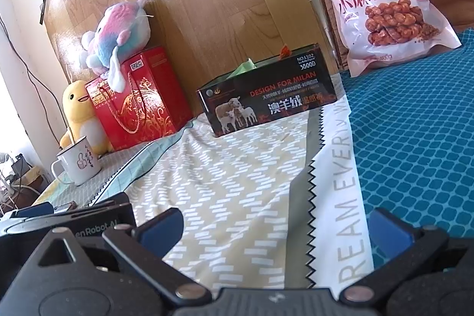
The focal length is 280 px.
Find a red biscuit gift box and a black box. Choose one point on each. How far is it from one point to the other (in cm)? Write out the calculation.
Red biscuit gift box: at (151, 110), depth ≈ 59.8 cm
Black box: at (293, 84), depth ≈ 41.3 cm
Difference in the image plane ≈ 30.5 cm
Depth difference = 59.8 − 41.3 = 18.5 cm
Straight-line distance = √(difference in the image plane² + depth difference²) = √(30.5² + 18.5²) = 35.7 cm
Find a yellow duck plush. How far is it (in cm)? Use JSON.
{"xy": [79, 111], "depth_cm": 60.0}
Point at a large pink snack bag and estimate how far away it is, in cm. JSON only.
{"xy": [388, 22], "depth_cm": 43.2}
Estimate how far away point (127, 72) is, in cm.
56.2
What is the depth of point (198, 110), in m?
0.70
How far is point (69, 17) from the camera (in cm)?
61.6
